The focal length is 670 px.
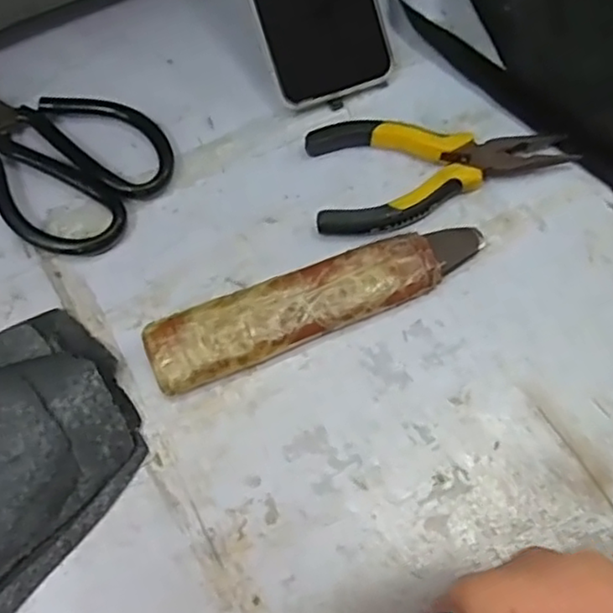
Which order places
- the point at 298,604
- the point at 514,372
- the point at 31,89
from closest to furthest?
1. the point at 298,604
2. the point at 514,372
3. the point at 31,89

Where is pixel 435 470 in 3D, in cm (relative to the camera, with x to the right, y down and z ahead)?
(6.5, 8.3, 33.6)

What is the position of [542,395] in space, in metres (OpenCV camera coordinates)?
(0.125, 0.047, 0.350)

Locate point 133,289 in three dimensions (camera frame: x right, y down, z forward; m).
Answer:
(-0.095, -0.009, 0.373)

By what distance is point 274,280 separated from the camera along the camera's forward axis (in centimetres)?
35.6

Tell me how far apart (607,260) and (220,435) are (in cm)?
23.8

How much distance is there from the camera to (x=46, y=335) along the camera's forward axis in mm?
357

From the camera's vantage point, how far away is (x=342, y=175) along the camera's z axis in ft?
1.314

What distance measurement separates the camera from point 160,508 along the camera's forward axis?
0.329 metres

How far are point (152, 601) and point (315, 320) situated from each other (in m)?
0.155

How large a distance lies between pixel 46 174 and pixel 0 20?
99 millimetres

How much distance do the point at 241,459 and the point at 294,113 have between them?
21.5cm

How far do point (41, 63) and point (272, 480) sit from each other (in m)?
0.296

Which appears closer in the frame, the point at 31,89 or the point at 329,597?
the point at 329,597

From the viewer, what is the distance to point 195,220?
0.392m

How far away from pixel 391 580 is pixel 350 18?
0.320 m

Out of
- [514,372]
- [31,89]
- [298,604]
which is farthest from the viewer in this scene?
[31,89]

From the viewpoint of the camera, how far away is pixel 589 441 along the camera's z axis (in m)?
0.341

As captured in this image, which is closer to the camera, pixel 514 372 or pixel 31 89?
pixel 514 372

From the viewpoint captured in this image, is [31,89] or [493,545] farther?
[31,89]

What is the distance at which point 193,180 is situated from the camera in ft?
1.315

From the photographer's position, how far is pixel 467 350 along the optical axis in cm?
35.8

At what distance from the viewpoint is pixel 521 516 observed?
326 mm
